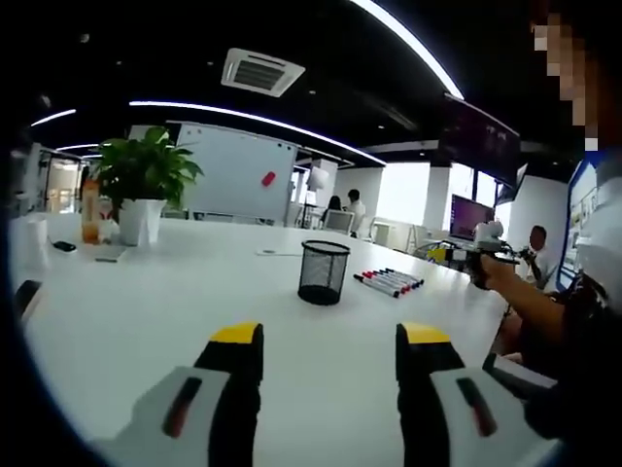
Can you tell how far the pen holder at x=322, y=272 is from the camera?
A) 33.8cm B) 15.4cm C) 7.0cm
A) 33.8cm
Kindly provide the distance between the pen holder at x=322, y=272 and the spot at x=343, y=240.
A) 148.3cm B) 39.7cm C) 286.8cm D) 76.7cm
D) 76.7cm
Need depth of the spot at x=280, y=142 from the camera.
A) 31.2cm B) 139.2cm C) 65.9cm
B) 139.2cm
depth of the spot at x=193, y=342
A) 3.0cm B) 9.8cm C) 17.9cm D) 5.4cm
C) 17.9cm
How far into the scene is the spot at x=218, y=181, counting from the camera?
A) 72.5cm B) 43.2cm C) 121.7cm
C) 121.7cm
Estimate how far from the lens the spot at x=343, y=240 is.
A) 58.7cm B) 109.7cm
B) 109.7cm
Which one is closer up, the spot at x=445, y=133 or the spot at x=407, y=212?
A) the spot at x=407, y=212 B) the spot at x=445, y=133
B) the spot at x=445, y=133
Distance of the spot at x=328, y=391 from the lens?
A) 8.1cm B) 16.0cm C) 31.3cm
B) 16.0cm
